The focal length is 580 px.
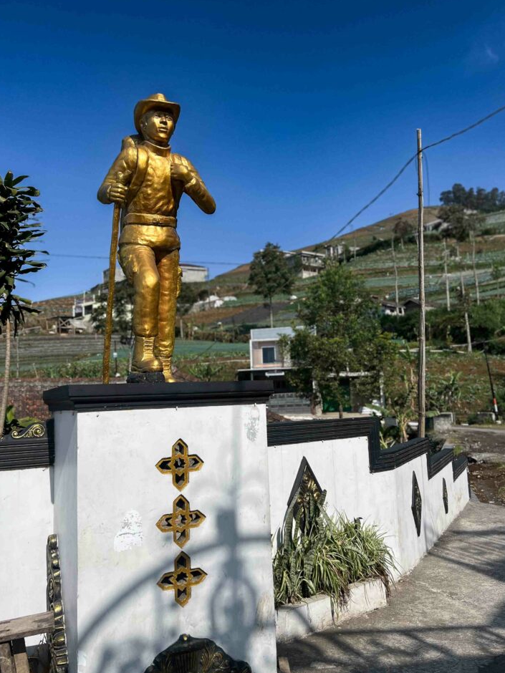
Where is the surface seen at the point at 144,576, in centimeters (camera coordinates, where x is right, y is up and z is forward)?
(-72, -160, 383)

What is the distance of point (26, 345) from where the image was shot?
48312mm

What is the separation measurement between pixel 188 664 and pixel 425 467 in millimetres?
5381

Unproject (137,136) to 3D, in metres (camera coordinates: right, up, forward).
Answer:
(-0.95, 1.66, 4.78)

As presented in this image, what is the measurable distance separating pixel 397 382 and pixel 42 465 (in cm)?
2714

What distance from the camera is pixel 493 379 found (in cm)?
3685

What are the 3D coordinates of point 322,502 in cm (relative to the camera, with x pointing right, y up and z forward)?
(71, -169, 587)

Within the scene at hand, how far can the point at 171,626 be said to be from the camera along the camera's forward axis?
154 inches

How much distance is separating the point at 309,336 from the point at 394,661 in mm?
21365

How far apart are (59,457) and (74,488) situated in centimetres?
65

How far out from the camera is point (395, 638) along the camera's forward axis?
5150 mm

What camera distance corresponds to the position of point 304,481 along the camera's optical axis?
5801 mm

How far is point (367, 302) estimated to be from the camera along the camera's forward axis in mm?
30004

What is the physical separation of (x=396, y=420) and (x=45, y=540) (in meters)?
19.5

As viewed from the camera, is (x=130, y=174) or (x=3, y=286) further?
(x=3, y=286)

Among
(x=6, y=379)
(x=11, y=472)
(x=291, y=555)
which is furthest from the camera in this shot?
(x=6, y=379)

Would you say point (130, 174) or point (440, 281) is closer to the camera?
point (130, 174)

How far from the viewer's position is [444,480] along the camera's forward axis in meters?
9.74

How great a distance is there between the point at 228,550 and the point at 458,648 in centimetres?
233

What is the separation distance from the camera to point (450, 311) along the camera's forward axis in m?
53.9

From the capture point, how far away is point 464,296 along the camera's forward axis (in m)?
49.5

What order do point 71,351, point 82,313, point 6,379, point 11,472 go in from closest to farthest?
point 11,472, point 6,379, point 71,351, point 82,313

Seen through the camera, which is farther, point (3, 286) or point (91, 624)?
point (3, 286)
